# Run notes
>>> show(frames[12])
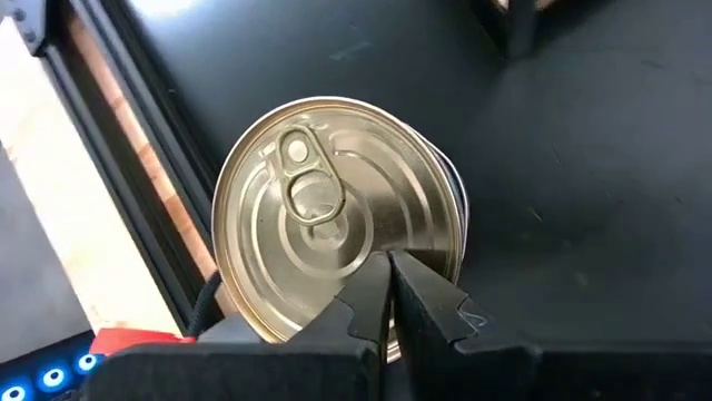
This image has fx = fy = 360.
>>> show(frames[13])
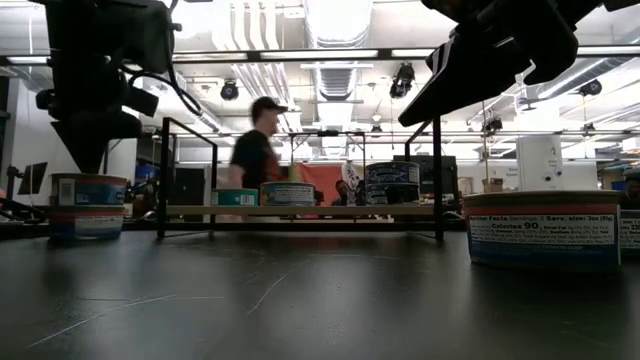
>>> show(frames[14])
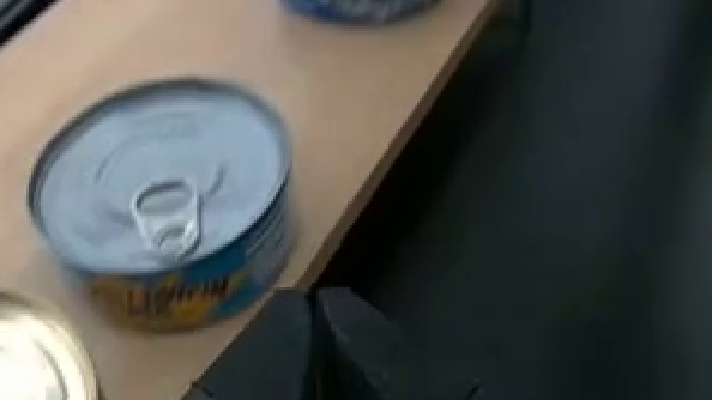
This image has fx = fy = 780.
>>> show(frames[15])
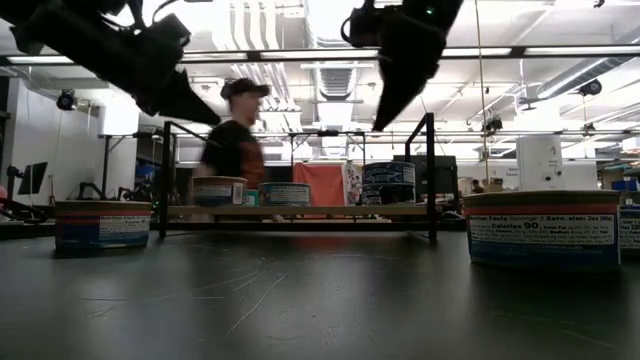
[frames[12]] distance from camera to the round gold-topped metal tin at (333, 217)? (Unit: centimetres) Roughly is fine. 12
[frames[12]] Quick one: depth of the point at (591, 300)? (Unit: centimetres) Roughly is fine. 16
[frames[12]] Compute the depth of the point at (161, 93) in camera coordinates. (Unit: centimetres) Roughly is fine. 23
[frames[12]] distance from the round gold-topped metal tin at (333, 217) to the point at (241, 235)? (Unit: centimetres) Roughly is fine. 4
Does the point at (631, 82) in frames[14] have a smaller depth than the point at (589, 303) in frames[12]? Nope.
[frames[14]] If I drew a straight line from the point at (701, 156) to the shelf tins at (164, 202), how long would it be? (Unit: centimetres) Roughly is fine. 22
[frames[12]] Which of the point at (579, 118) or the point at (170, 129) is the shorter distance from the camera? point at (579, 118)
